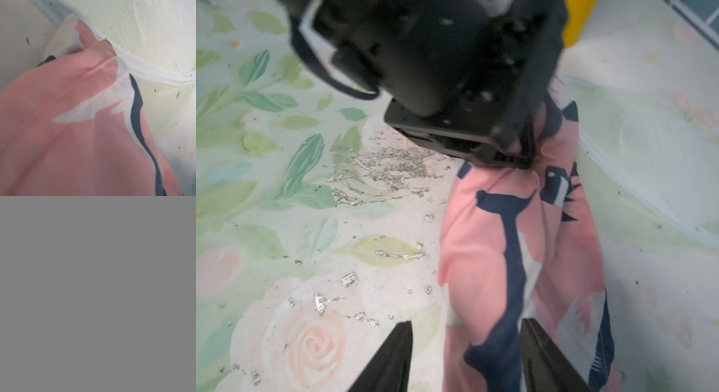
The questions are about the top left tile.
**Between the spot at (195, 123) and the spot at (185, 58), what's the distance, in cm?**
9 centimeters

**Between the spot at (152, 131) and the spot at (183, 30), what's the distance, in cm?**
13 centimeters

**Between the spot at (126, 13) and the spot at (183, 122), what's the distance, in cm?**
15 centimeters

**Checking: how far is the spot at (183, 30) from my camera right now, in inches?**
8 inches

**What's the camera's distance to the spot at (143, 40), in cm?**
16 centimeters

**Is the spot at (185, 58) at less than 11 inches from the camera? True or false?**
true

